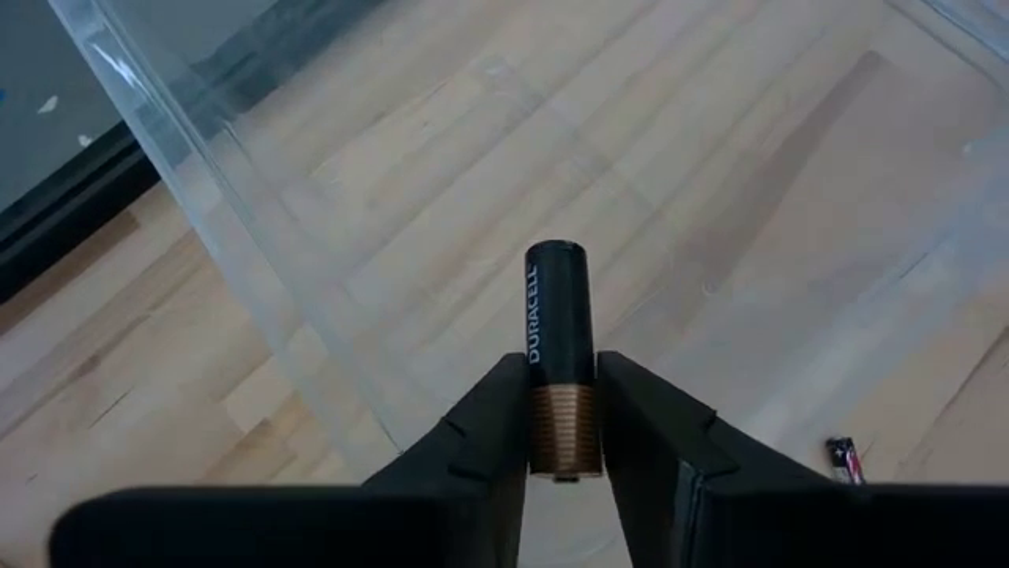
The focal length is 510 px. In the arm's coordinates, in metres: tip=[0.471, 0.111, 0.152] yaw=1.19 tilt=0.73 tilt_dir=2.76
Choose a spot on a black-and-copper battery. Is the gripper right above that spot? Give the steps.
Black-and-copper battery: pixel (560, 362)
Going straight down, the gripper lands at: (555, 377)
Offset right in the picture ~ 0.000 m
Offset up in the picture ~ 0.000 m
Picture right, in the arm's axes = (cos(yaw), sin(yaw)) = (cos(1.19), sin(1.19)) = (0.372, 0.928)
Picture up, in the arm's axes = (-sin(yaw), cos(yaw)) = (-0.928, 0.372)
Move = offset right * picture right + offset up * picture up = 0.000 * (0.372, 0.928) + 0.000 * (-0.928, 0.372) = (0.000, 0.000) m
New position = tip + move = (0.471, 0.111) + (0.000, 0.000) = (0.471, 0.111) m
Length of the move = sqrt(0.000**2 + 0.000**2) = 0.000 m
Lined up (within 0.02 m)? 0.000 < 0.02, so yes
